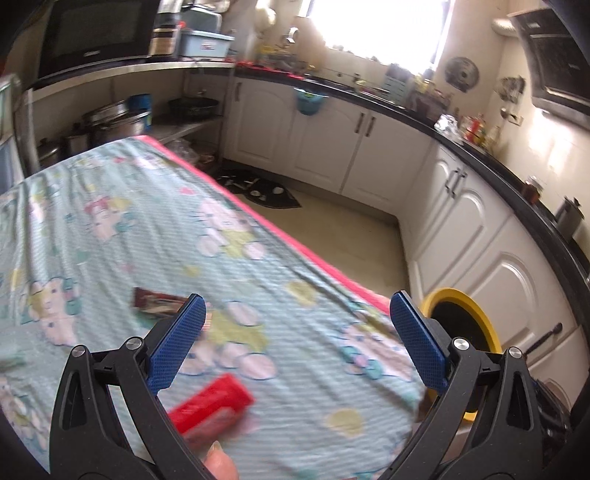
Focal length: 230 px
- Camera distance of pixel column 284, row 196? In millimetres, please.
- It's about 1453 mm away.
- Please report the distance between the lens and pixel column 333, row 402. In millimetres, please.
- About 165 mm.
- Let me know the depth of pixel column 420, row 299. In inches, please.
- Approximately 32.9 in.
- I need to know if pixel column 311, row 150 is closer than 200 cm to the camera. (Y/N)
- Y
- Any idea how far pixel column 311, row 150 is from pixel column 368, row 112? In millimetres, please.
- That's roughly 418 mm.
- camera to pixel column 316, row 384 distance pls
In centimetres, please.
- Its depth is about 17.7 cm.
